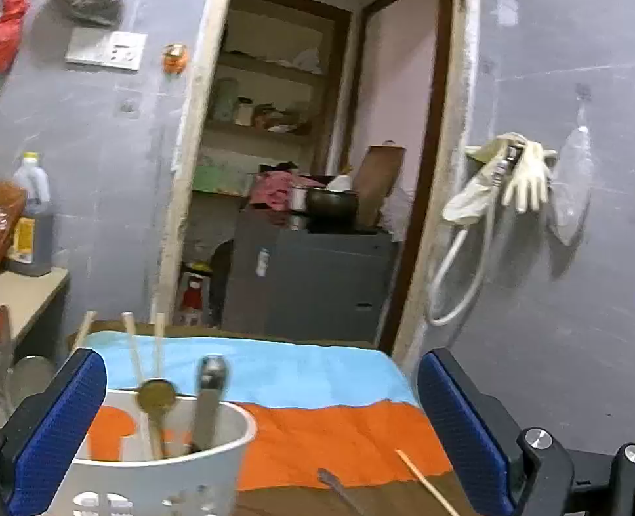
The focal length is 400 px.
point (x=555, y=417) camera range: 0.8m
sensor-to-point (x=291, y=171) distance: 2.2m
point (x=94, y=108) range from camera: 0.7m
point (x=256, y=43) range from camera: 2.0m
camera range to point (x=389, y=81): 1.7m
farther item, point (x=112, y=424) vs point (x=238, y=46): point (x=238, y=46)
